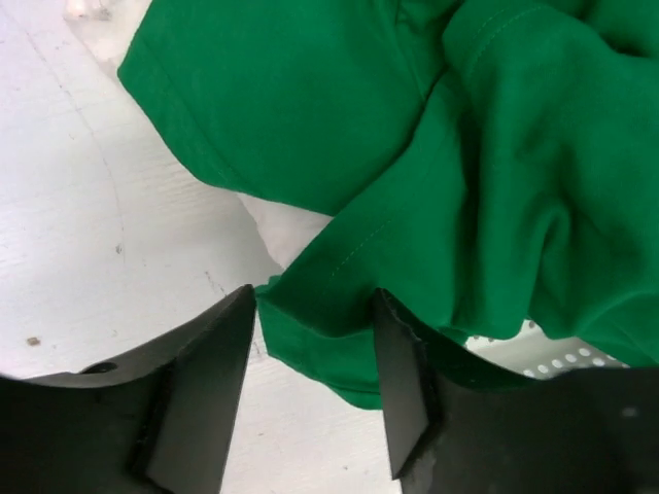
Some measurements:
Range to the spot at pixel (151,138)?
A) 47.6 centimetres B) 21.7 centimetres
B) 21.7 centimetres

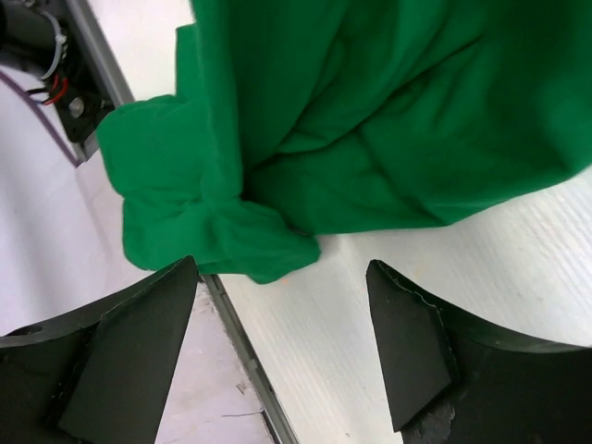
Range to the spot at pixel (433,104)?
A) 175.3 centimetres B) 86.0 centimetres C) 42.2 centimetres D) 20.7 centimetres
D) 20.7 centimetres

